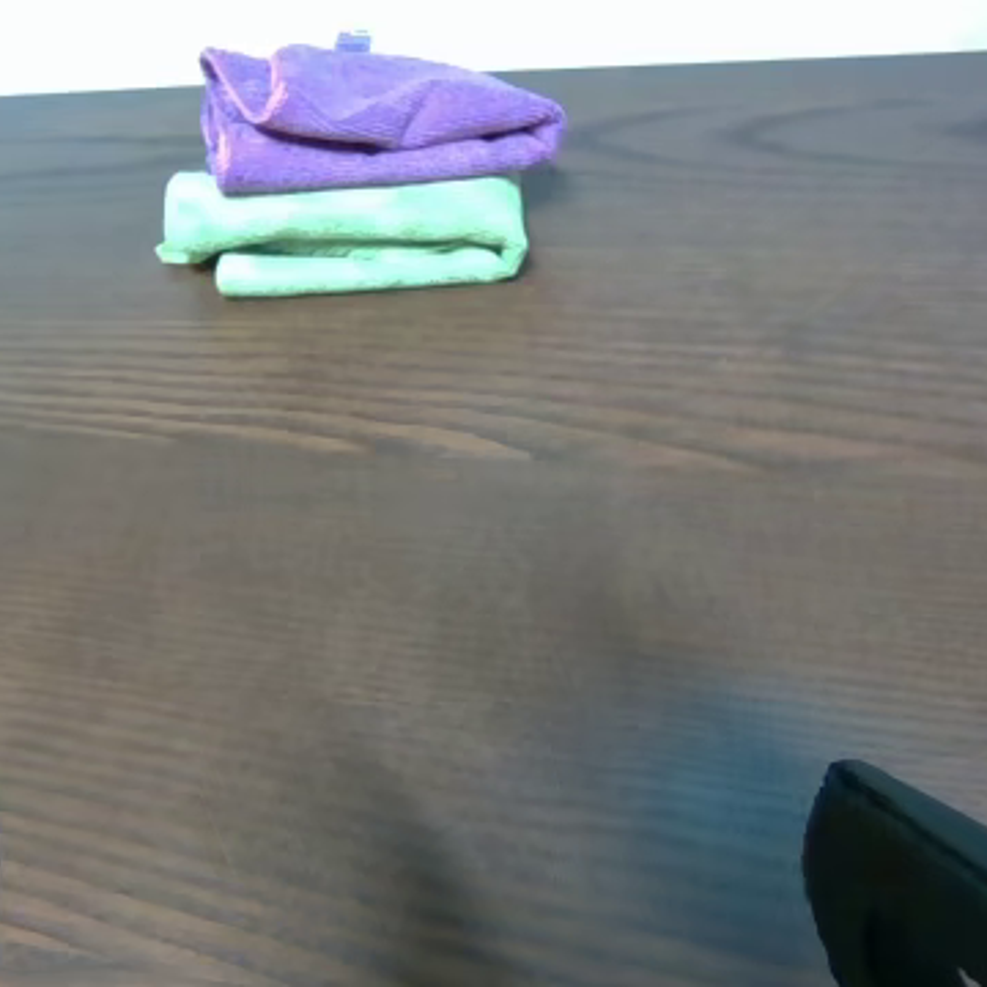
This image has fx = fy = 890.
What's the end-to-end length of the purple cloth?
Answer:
154 mm
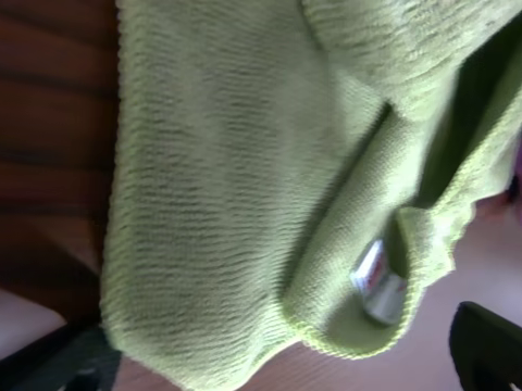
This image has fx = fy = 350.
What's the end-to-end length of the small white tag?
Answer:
26 mm
